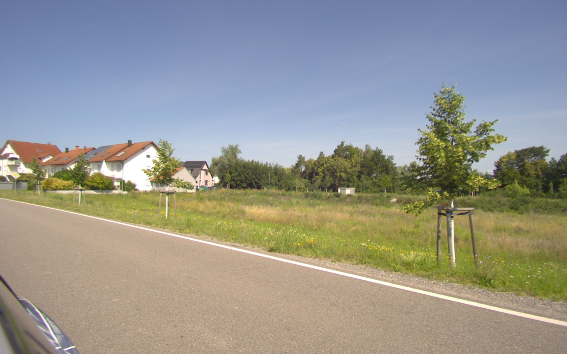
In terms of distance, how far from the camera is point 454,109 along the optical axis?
6426 millimetres

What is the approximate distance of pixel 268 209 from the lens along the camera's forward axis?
4029 centimetres

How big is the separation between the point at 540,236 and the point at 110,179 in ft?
213

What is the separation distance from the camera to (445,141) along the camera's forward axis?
5.96 m

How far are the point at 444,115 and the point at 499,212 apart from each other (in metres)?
41.7

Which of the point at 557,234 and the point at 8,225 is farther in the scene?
the point at 557,234

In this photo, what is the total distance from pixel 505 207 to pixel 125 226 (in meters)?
46.6

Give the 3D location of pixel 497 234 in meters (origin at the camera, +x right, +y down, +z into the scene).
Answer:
(16.83, 4.38, 22.72)

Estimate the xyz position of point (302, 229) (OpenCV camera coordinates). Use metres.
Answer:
(2.02, 4.43, 24.96)

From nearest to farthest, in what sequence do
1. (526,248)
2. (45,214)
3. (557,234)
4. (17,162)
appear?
(45,214), (526,248), (557,234), (17,162)

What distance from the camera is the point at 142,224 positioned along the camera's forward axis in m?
11.2

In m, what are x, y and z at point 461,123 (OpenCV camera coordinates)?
(4.03, -1.13, 6.50)

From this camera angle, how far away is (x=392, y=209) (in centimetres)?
4754

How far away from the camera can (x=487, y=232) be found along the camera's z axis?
21.8 metres

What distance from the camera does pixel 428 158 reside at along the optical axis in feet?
20.5

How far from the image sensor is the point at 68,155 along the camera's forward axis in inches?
3026

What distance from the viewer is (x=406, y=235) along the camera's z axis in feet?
69.2

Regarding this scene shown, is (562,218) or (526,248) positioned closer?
(526,248)

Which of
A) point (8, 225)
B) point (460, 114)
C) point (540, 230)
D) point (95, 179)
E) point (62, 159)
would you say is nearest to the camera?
point (460, 114)

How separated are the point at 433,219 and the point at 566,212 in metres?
18.4

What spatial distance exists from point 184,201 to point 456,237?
38119mm

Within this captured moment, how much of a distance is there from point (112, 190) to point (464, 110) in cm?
5649

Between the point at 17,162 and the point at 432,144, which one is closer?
the point at 432,144
